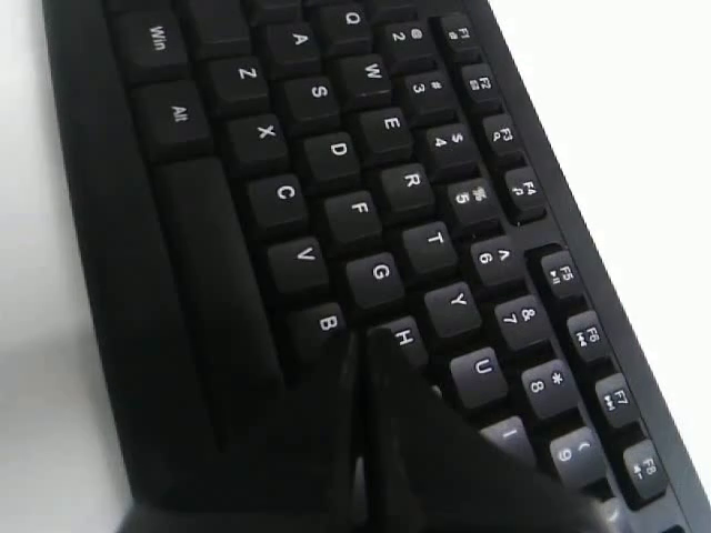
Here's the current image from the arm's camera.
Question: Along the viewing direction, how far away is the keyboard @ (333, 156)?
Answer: 15.9 cm.

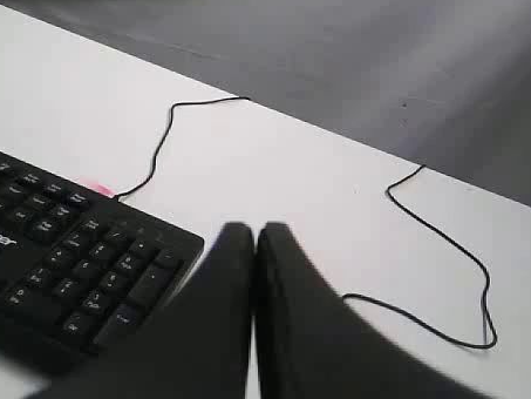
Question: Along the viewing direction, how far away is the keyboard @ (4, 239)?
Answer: 36.7 cm.

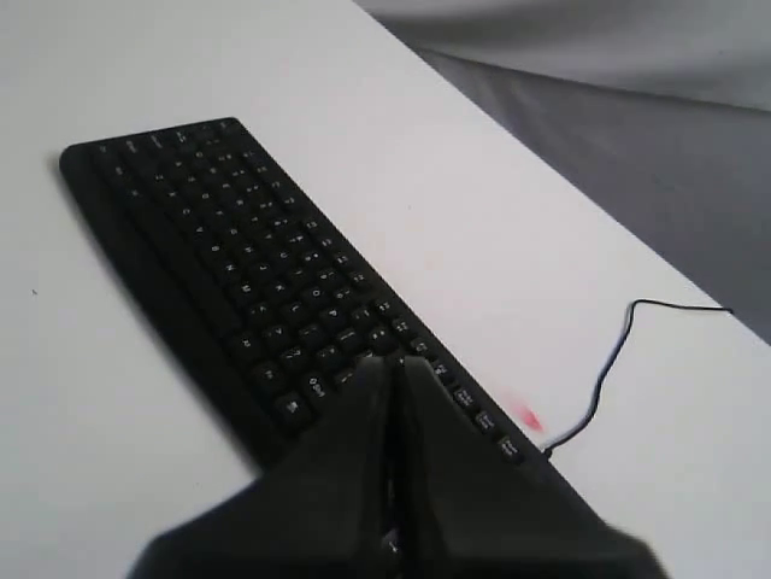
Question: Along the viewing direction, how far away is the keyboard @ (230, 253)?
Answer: 39.2 cm.

